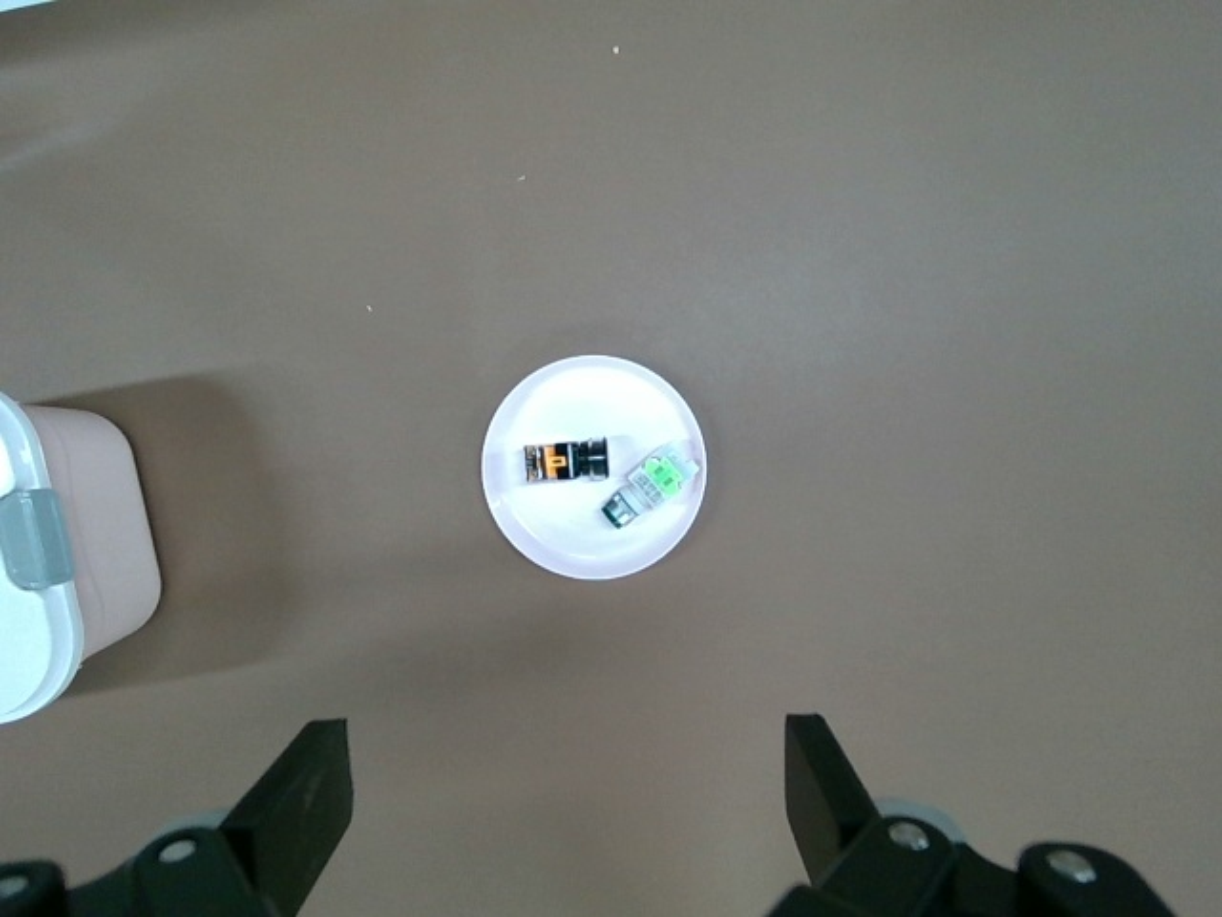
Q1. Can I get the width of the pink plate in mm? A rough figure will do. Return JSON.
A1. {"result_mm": 184}

